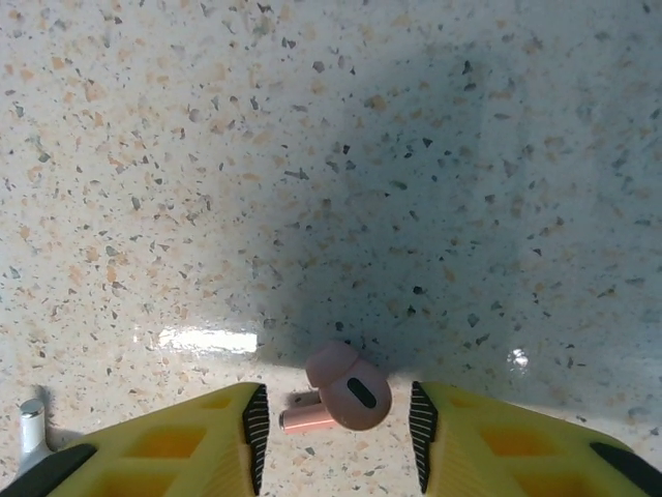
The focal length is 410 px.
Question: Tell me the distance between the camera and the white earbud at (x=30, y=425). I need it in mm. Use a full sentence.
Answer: The range from the camera to the white earbud at (x=30, y=425) is 122 mm.

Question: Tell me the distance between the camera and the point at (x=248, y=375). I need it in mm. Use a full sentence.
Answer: The range from the camera to the point at (x=248, y=375) is 108 mm.

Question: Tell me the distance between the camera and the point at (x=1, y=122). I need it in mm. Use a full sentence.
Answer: The range from the camera to the point at (x=1, y=122) is 99 mm.

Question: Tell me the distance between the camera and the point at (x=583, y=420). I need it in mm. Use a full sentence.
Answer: The range from the camera to the point at (x=583, y=420) is 95 mm.

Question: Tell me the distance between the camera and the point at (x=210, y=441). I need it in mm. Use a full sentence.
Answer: The range from the camera to the point at (x=210, y=441) is 64 mm.

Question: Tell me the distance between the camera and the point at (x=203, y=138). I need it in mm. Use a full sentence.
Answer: The range from the camera to the point at (x=203, y=138) is 91 mm.

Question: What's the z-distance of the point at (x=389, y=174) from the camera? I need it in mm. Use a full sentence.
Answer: Measured from the camera, the point at (x=389, y=174) is 87 mm away.

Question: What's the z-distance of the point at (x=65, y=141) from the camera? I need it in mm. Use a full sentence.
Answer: As far as I can tell, the point at (x=65, y=141) is 98 mm from the camera.

